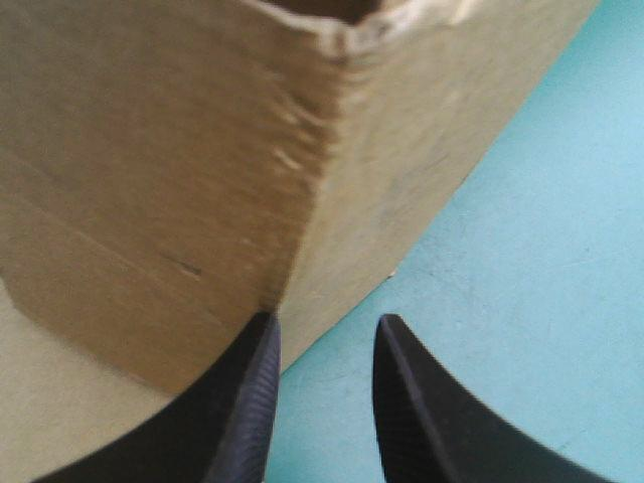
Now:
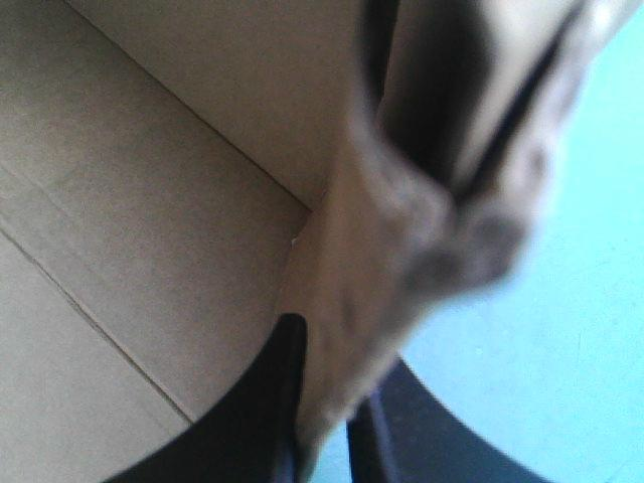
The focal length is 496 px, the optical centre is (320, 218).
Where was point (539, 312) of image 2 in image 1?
[502, 287]
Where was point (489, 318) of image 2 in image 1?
[458, 290]
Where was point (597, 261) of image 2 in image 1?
[557, 247]
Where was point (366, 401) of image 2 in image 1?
on the gripper
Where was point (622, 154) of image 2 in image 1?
[588, 157]
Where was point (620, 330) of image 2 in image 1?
[574, 307]
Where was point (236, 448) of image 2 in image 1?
on the gripper
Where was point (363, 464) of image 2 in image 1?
on the gripper
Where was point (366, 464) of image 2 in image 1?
on the gripper
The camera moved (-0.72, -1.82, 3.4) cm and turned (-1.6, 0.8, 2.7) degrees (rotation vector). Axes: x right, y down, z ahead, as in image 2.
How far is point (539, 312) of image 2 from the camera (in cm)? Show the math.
In image 1: (502, 287)
Lens distortion: small
With the camera's turn undone = (502, 287) rotated by (1.6, -0.8, -2.7) degrees = (496, 264)
Parallax in y = 264 - 312 = -48 px
Pixels from centre = 264 - 218 = 46 px
Depth = (focal length × move down - pixels from centre × move ahead) / parallax = (496 × (-1.82) - 46 × 3.4) / (-48) = (-902.72 - 156.4) / (-48) = -1059.12 / (-48) = 22.1 cm
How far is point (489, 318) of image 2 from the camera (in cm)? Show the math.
In image 1: (458, 290)
Lens distortion: small
With the camera's turn undone = (458, 290) rotated by (1.6, -0.8, -2.7) degrees = (453, 269)
Parallax in y = 269 - 318 = -49 px
Pixels from centre = 269 - 218 = 51 px
Depth = (focal length × move down - pixels from centre × move ahead) / parallax = (496 × (-1.82) - 51 × 3.4) / (-49) = (-902.72 - 173.4) / (-49) = -1076.12 / (-49) = 22.0 cm
